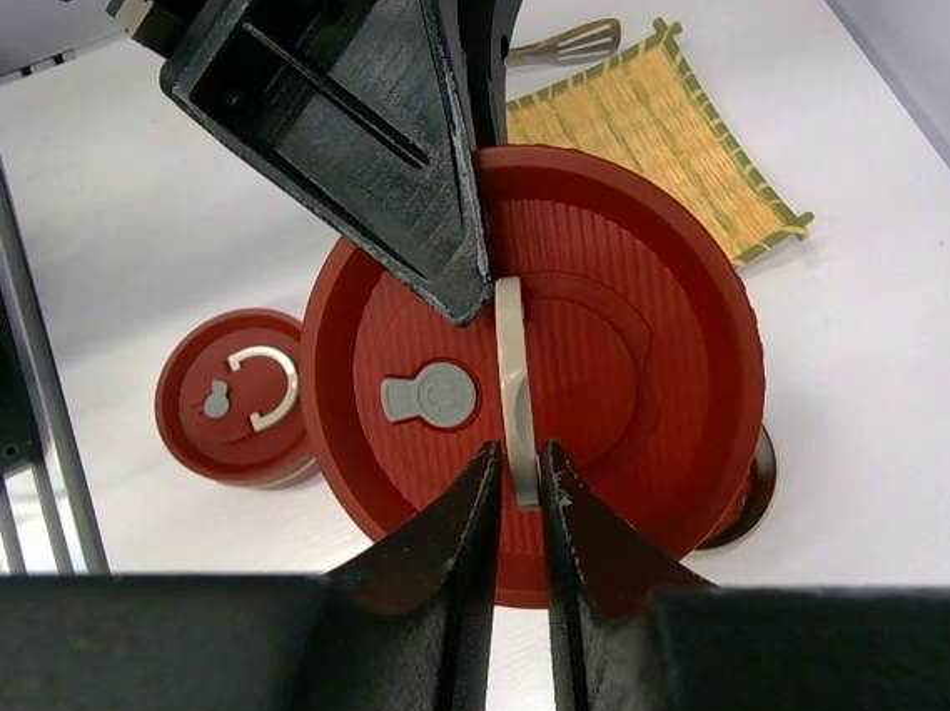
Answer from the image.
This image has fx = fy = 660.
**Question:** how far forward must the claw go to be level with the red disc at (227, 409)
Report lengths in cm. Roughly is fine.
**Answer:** 16

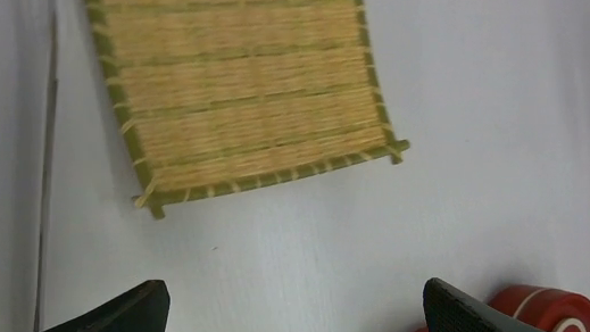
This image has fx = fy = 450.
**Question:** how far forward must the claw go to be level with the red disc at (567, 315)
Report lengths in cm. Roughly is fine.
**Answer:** 13

